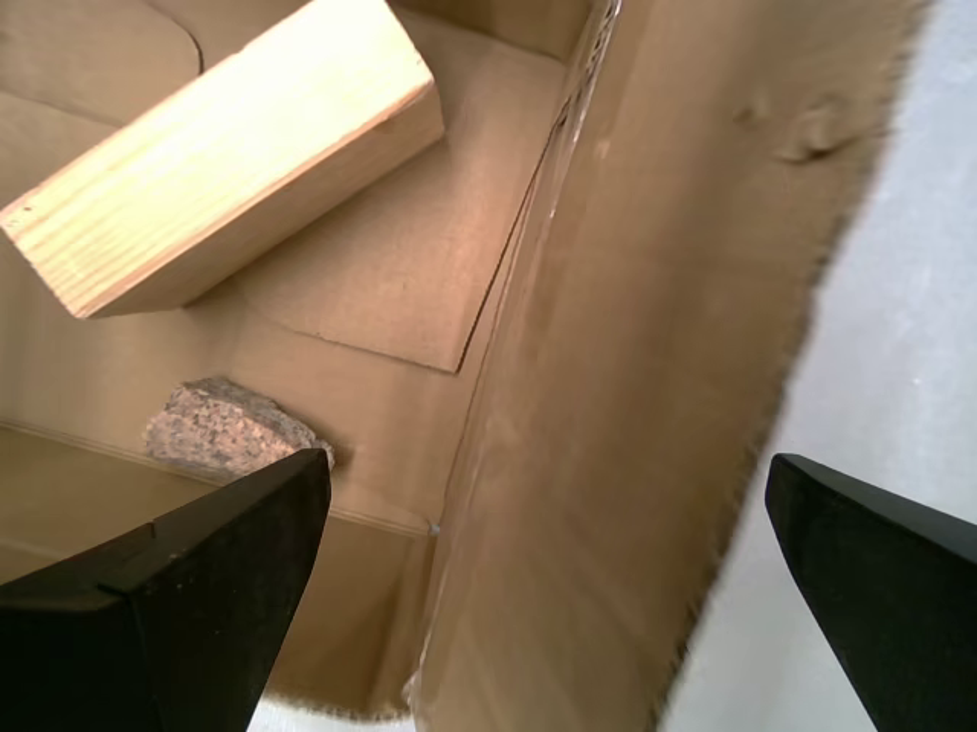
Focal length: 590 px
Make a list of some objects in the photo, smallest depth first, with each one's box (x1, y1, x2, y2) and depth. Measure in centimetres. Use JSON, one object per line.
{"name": "brown cardboard box", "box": [0, 0, 921, 732], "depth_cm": 11.2}
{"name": "wooden block", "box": [0, 0, 443, 317], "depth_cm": 16.5}

